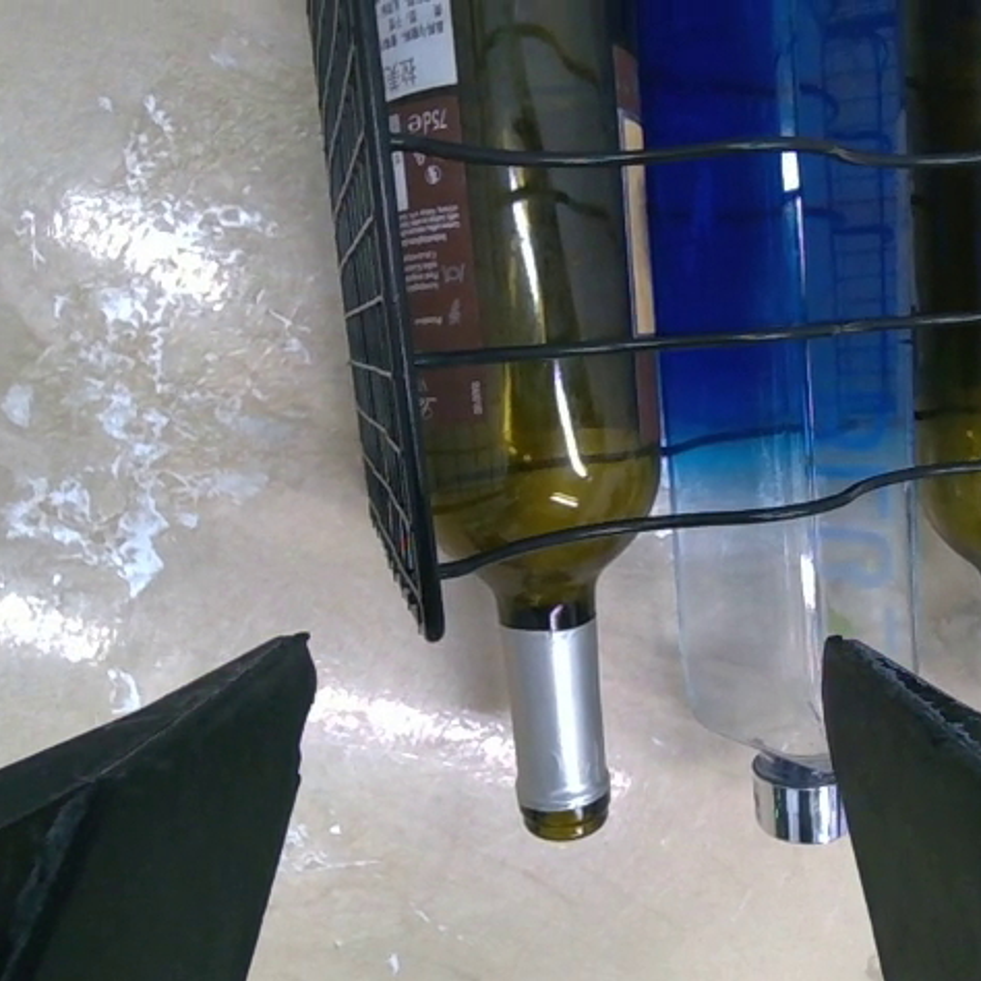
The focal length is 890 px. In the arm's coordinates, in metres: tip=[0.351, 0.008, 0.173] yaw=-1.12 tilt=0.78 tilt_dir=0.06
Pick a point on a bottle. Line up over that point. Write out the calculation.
Bottle: pixel (512, 71)
Where the gripper would land: (455, 550)
Gap right in the picture ≈ 0.013 m
Gap up in the picture ≈ 0.118 m
Picture right, in the arm's axes = (cos(yaw), sin(yaw)) = (cos(-1.12), sin(-1.12)) = (0.436, -0.900)
Picture up, in the arm's axes = (-sin(yaw), cos(yaw)) = (0.900, 0.436)
Move = gap right * picture right + gap up * picture up = 0.013 * (0.436, -0.900) + 0.118 * (0.900, 0.436) = (0.112, 0.040) m
Target = tip + move = (0.351, 0.008) + (0.112, 0.040) = (0.463, 0.048) m
Length of the move = sqrt(0.112^2 + 0.040^2) = 0.119 m
Already lined up (within 0.02 m)? 0.119 >= 0.02, so no
